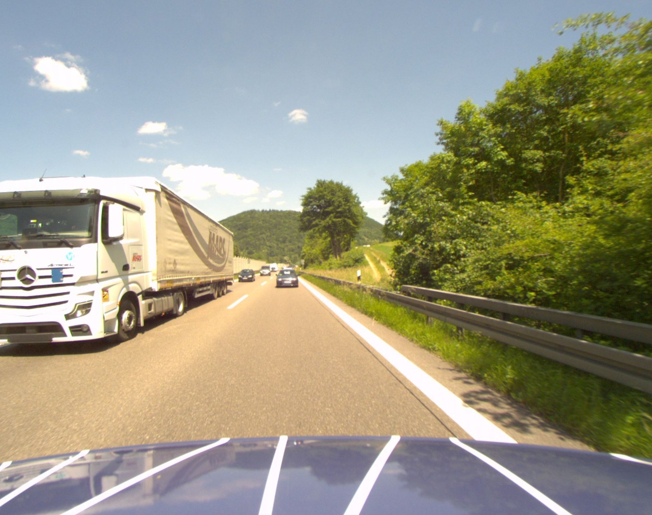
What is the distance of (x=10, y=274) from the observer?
17.7 feet

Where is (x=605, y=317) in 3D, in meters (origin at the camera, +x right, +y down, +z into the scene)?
(3.72, 0.83, 5.00)

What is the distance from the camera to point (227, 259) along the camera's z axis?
19.1m

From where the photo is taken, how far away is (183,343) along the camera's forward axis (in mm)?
7175

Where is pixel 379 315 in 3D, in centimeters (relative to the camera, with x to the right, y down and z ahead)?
(138, 160, 925)

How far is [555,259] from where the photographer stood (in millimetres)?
5616

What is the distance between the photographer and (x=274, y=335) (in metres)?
8.10

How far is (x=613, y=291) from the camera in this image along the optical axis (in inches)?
192

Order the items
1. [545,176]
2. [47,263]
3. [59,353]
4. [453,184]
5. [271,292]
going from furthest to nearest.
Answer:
1. [271,292]
2. [453,184]
3. [545,176]
4. [59,353]
5. [47,263]

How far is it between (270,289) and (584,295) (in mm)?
20844

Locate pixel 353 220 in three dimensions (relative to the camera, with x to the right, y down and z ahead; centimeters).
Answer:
(413, -617, 5687)

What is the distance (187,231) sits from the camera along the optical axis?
36.9 ft

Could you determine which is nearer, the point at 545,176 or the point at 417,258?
the point at 417,258

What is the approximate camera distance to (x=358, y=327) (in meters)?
8.94

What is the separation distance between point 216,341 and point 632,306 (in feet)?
23.0

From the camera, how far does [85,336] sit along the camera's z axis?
5.62 meters

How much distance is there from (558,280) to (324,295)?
13.3 meters

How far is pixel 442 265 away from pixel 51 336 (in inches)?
381

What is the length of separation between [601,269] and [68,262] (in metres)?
8.45

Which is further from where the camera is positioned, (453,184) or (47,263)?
(453,184)

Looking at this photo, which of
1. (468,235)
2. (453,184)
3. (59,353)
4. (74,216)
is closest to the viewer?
(59,353)

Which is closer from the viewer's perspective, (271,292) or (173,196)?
(173,196)

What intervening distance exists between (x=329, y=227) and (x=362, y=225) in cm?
685
